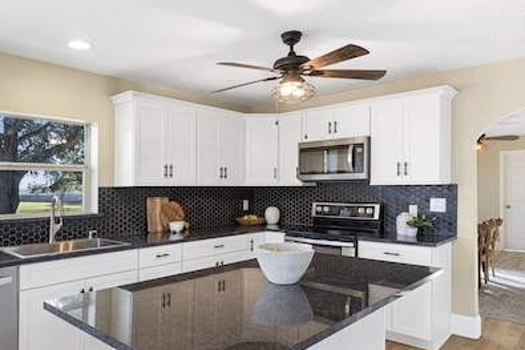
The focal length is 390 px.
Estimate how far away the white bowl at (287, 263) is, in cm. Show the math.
Edges: (254, 253), (314, 253)
Actual size: about 27.0 cm
Apparent size = 314 - 254 = 60 px
Depth = focal length * actual size / apparent size = 390 * 27.0 / 60 = 175.5 cm
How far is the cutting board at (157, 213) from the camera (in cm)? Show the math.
Edges: (157, 196), (157, 233)
Actual size: about 38.3 cm
Apparent size = 233 - 196 = 37 px
Depth = focal length * actual size / apparent size = 390 * 38.3 / 37 = 403.7 cm
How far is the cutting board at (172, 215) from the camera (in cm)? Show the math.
Edges: (168, 199), (168, 227)
Actual size: about 29.7 cm
Apparent size = 227 - 199 = 28 px
Depth = focal length * actual size / apparent size = 390 * 29.7 / 28 = 413.7 cm
